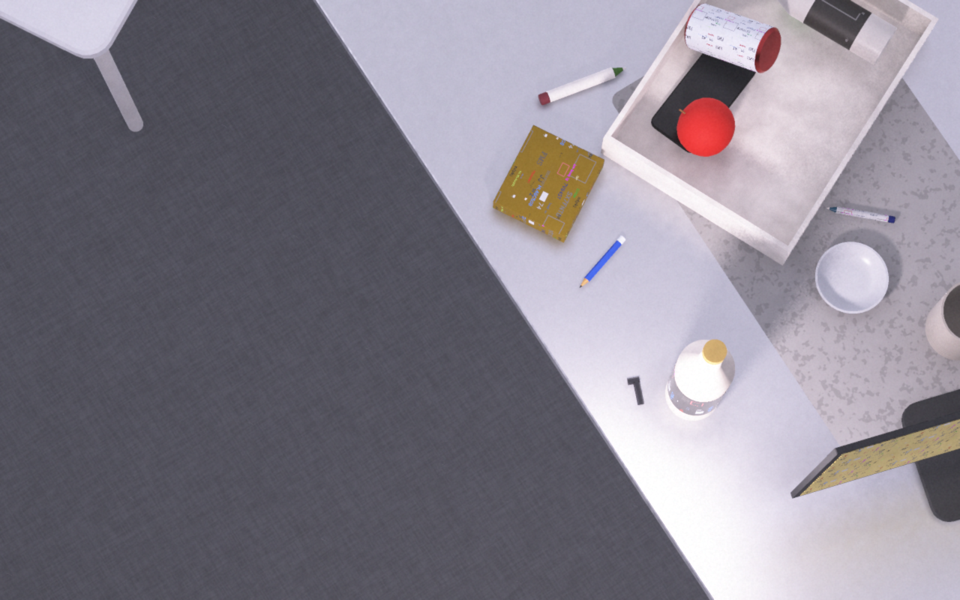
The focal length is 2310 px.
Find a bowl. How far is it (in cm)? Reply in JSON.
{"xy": [851, 277], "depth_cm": 321.7}
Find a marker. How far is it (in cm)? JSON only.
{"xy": [579, 85], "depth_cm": 326.4}
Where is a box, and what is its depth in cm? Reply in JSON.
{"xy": [548, 184], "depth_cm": 321.2}
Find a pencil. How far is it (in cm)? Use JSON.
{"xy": [603, 260], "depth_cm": 321.7}
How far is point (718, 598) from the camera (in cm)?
312.5
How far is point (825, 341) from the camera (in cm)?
320.1
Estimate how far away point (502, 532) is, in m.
4.022
